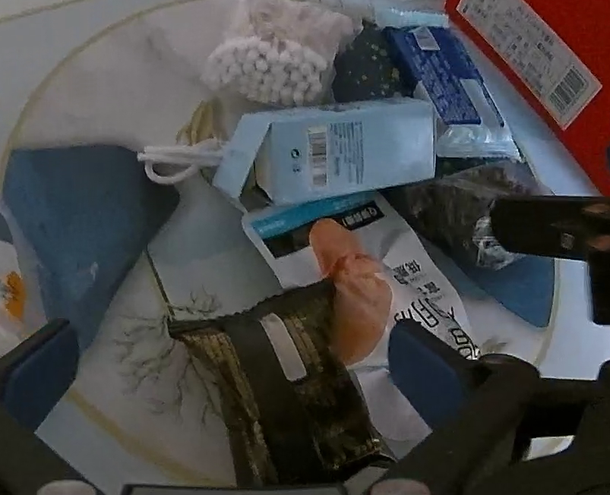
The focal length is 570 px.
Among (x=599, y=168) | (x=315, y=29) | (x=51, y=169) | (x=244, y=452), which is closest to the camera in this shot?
(x=244, y=452)

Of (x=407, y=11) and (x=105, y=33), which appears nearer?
(x=105, y=33)

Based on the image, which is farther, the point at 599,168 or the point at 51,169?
the point at 599,168

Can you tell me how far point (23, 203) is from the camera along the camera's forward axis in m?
0.197

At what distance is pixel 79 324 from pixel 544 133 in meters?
0.250

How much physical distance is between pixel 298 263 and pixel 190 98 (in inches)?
3.71

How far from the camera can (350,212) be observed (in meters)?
0.223

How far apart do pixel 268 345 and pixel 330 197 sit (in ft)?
0.238

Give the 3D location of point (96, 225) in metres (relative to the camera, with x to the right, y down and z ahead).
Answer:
(-0.077, -0.008, 0.201)

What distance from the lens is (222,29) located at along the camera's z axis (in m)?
0.267

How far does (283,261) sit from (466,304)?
0.079 m

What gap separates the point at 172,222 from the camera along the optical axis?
0.210 meters

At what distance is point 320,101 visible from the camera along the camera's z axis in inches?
9.24

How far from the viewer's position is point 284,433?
0.156 m

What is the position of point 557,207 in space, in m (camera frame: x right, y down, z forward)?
(0.090, -0.012, 0.188)

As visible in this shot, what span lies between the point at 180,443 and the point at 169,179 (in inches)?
3.80

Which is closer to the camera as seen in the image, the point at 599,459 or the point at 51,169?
the point at 599,459

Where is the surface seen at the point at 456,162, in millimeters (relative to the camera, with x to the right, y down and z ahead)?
(69, -37, 251)

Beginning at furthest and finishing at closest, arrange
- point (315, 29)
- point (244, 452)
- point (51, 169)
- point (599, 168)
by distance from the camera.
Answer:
point (599, 168), point (315, 29), point (51, 169), point (244, 452)

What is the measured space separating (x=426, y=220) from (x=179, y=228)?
0.098 metres

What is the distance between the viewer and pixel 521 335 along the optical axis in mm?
226

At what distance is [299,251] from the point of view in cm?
20.4

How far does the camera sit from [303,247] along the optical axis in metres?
0.205
